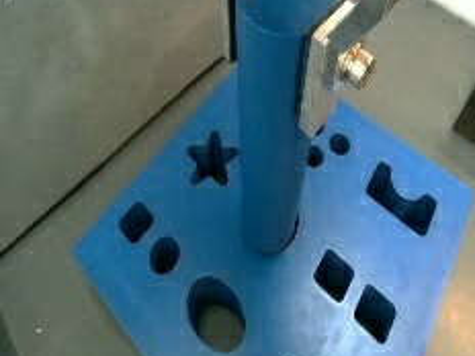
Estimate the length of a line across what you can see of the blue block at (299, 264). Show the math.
Real span ~ 24.5 cm
Edge pixels: (113, 204), (436, 308)
Apparent span = sqrt((436 - 113)**2 + (308 - 204)**2) = 339 px
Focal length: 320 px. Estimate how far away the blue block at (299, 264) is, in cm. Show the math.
Distance from the camera = focal length * real span / apparent span = 320 * 24.5 / 339 = 23.1 cm
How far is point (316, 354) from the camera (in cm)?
20.3
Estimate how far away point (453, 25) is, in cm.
43.9
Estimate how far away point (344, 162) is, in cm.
27.2
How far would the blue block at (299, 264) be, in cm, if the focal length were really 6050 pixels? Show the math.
Distance from the camera = focal length * real span / apparent span = 6050 * 24.5 / 339 = 437.2 cm
